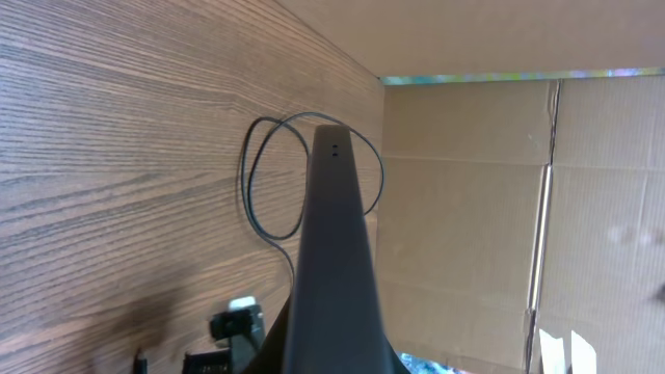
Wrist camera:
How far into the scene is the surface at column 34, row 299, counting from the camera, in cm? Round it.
The depth is 26 centimeters.
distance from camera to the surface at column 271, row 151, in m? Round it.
Around 0.52 meters.
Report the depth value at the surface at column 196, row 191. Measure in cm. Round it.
Maybe 40 centimeters.
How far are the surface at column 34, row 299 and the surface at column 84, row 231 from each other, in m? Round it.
Roughly 0.06 meters in a straight line.
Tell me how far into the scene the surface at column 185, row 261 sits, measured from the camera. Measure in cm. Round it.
It's about 39 centimeters away.
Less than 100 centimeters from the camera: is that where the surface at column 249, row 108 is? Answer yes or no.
Yes.
